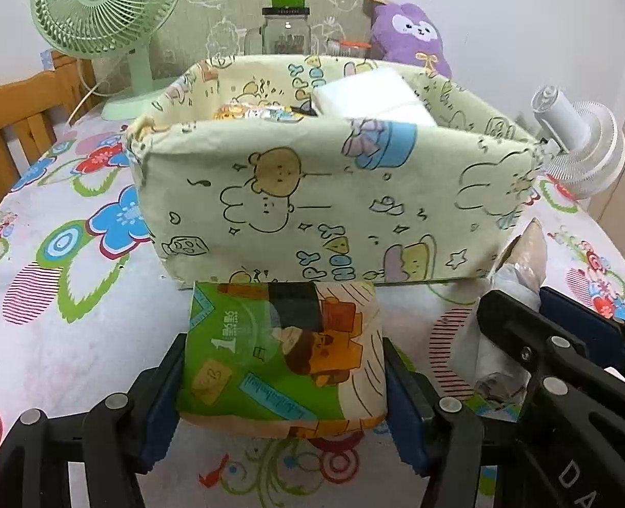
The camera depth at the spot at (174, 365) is 8.8cm.
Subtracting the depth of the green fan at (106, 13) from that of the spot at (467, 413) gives -16.3cm.
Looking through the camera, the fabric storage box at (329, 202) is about 13.0cm away.
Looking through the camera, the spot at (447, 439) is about 6.5cm away.
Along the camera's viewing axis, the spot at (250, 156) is 10.7cm out.
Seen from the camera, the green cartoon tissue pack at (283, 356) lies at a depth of 9.8cm.
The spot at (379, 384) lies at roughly 9.7cm from the camera.
